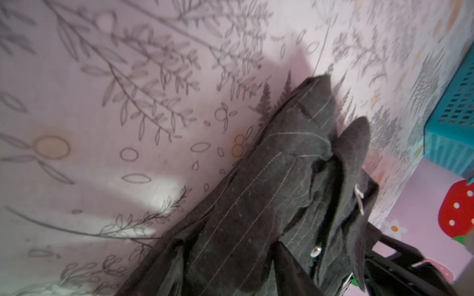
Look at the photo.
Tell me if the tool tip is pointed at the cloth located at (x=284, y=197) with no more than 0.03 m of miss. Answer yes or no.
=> no
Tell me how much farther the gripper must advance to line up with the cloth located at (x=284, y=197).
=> 0.6 cm along the approach axis.
